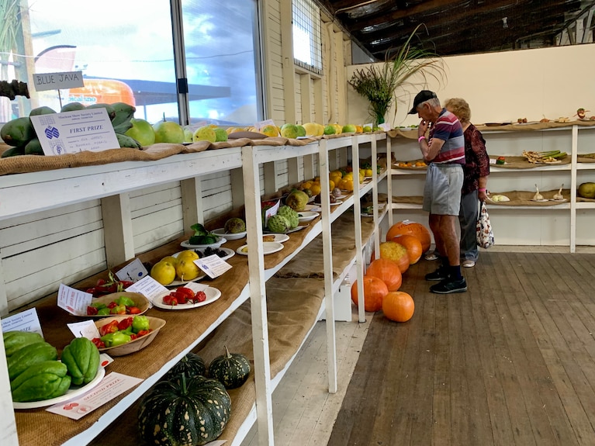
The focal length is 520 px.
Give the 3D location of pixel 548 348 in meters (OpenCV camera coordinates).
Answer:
(1.69, 0.85, 3.49)

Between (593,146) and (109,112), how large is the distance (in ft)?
21.1

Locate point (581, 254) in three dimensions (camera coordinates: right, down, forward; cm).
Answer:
(329, 37, 602)

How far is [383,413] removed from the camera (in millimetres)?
2780

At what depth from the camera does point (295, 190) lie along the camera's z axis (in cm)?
371

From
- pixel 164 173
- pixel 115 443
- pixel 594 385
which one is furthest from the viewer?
pixel 594 385

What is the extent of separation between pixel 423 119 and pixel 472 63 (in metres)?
2.39

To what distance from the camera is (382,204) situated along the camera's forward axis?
246 inches

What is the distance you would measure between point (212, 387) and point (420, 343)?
2263mm

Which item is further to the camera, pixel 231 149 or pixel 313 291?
pixel 313 291

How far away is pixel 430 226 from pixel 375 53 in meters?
5.43

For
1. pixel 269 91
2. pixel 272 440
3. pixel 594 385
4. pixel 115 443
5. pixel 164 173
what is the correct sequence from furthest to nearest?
1. pixel 269 91
2. pixel 594 385
3. pixel 272 440
4. pixel 115 443
5. pixel 164 173

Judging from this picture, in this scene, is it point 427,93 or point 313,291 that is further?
point 427,93

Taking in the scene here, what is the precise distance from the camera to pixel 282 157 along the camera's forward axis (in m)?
2.30

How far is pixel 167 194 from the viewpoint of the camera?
2667 millimetres

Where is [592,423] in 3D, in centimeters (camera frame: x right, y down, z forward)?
(148, 100, 261)

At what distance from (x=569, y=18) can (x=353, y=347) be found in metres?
7.80

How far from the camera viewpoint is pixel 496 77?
647 cm

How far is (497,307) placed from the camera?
431 centimetres

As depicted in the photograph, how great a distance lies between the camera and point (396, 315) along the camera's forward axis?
4.04 m

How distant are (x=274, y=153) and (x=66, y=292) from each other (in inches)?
38.2

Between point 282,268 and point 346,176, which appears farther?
point 346,176

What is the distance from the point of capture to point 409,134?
617cm
